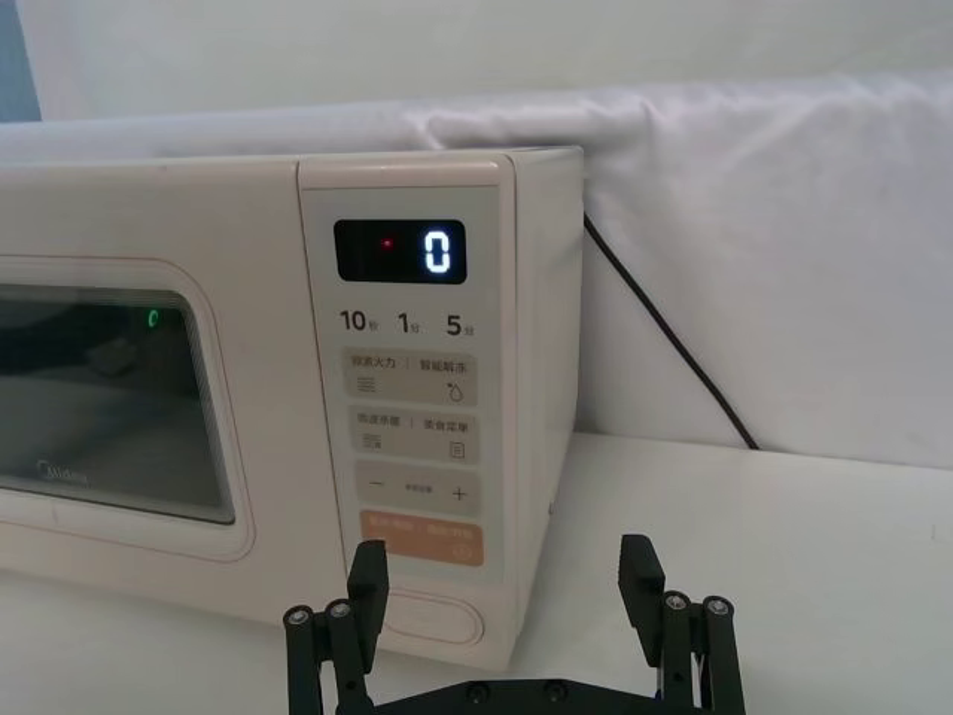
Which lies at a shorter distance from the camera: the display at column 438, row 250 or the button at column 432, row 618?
The display
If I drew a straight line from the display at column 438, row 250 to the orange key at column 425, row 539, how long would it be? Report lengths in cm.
13.2cm
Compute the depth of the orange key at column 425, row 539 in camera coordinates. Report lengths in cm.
26.7cm
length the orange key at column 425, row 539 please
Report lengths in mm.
58mm
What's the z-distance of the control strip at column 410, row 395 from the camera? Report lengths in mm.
243mm
